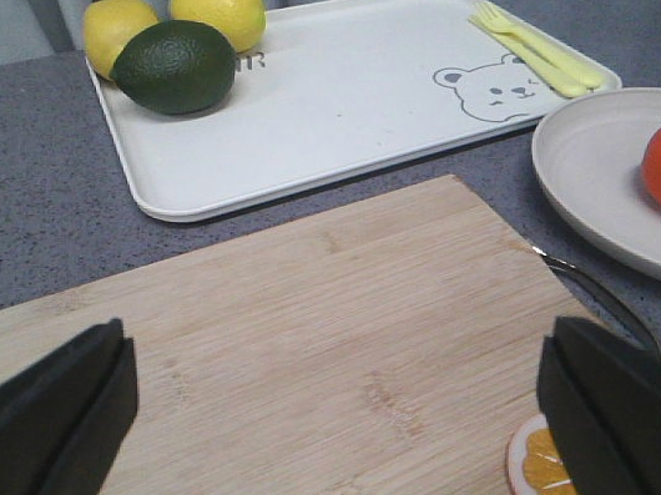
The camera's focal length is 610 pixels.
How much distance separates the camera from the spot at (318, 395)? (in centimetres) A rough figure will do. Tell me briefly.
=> Looking through the camera, the spot at (318, 395) is about 26 cm away.
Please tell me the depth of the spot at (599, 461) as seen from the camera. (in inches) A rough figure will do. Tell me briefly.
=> The depth of the spot at (599, 461) is 3 in.
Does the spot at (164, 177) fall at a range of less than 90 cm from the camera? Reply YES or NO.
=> YES
